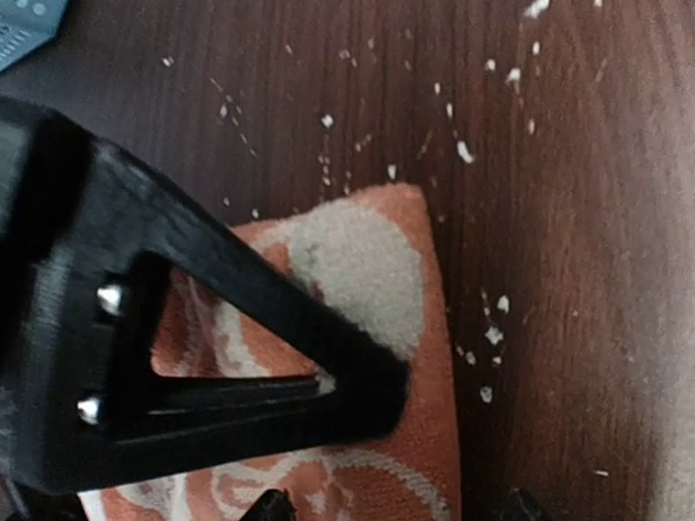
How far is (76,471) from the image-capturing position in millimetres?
70

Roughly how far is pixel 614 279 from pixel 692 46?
63 mm

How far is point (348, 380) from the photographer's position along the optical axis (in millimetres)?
93

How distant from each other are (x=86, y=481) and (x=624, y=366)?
4.54 inches

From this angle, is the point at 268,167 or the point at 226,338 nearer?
the point at 226,338

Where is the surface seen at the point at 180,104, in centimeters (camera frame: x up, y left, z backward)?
(6.6, 7.1, -18.4)

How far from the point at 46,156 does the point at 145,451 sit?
0.176 feet

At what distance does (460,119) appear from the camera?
11.9cm

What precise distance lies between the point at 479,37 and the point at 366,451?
11.0 centimetres

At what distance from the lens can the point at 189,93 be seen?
181 mm

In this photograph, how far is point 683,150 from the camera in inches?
3.47

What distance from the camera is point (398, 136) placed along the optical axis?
0.421 feet

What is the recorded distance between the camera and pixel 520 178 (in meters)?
0.11

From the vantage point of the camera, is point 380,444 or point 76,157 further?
point 380,444

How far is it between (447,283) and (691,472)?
0.258 ft

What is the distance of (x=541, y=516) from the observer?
74 mm

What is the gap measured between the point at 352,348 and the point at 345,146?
0.224 feet

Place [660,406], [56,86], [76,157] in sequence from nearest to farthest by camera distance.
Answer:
[76,157] → [660,406] → [56,86]

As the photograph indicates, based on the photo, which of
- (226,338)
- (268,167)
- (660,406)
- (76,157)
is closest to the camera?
(76,157)

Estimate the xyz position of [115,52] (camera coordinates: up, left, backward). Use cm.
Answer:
(11.5, 13.0, -22.4)

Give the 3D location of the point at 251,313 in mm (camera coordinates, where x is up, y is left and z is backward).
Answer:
(-9, 17, -84)

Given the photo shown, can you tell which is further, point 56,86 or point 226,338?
point 56,86

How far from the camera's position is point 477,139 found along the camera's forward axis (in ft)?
0.38
